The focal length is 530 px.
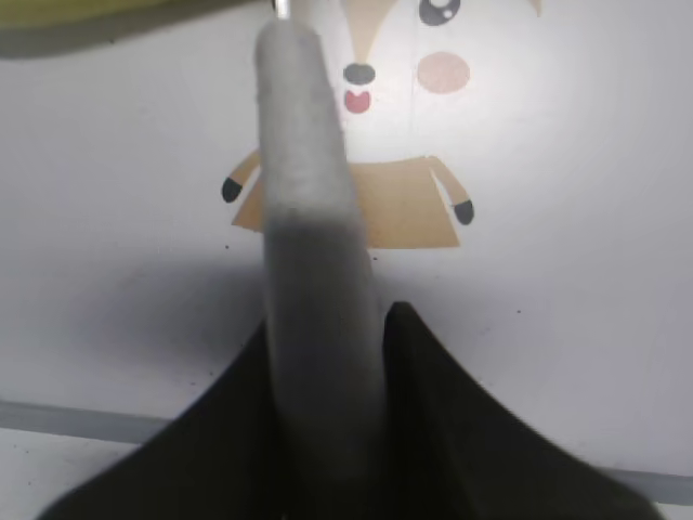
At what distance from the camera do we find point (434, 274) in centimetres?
13.9

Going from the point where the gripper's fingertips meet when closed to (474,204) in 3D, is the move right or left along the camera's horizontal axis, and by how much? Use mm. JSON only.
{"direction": "right", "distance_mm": 34}

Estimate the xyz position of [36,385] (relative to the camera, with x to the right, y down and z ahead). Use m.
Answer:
(-0.089, 0.041, 0.153)

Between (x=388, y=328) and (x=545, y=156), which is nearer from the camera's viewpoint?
(x=388, y=328)

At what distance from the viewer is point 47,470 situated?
0.526 feet

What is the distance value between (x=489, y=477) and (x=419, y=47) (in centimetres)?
10.6

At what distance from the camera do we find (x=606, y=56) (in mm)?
131

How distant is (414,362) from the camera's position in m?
0.09

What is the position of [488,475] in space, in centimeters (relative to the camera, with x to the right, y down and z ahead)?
(1.6, 2.7, 6.2)

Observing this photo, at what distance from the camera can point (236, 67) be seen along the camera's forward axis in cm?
14.0

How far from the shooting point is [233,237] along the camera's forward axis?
144 mm

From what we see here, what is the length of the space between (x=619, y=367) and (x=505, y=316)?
0.03 metres

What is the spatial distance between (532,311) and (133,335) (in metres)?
0.11

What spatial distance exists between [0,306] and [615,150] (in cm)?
17.1

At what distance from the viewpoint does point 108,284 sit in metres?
0.15

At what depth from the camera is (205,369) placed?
0.15 metres

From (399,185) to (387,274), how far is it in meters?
0.02

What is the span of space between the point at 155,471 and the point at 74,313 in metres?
0.10

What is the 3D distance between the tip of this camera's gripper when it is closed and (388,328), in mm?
17

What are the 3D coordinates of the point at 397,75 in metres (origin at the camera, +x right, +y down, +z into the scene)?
(0.013, -0.042, 0.136)

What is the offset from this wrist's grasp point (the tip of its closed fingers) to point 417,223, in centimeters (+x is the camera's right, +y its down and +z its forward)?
(1.9, -3.0, 1.7)

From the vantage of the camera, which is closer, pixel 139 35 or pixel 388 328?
pixel 388 328

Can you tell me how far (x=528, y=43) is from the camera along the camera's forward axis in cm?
13.2

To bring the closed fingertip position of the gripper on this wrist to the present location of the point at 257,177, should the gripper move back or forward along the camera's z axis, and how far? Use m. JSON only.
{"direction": "forward", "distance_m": 0.021}

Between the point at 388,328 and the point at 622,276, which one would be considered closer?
the point at 388,328
